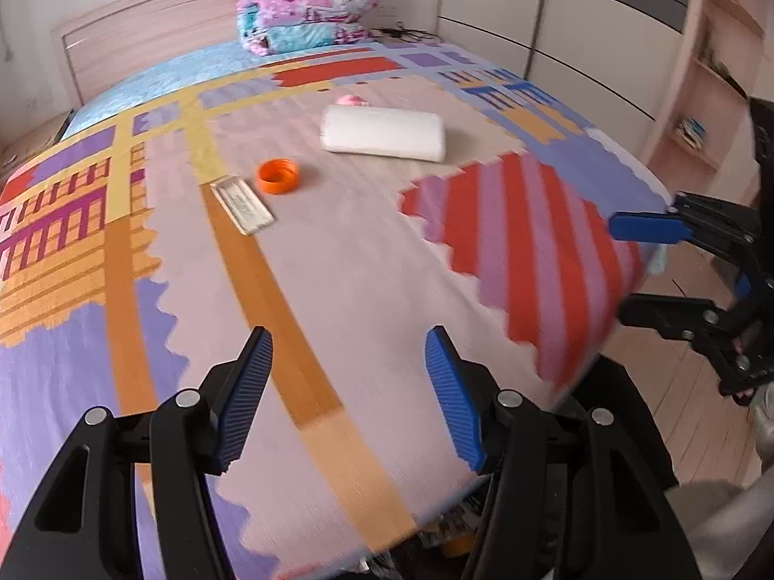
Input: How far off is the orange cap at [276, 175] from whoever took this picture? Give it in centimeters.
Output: 24.6 centimeters
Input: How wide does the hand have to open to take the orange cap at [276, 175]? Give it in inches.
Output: 1.3 inches
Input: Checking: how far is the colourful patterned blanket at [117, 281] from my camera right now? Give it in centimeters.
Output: 18.3 centimeters
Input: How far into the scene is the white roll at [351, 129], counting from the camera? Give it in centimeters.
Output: 25.5 centimeters
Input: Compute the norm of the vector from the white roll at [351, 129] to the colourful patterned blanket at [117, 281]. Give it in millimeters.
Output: 210 millimeters
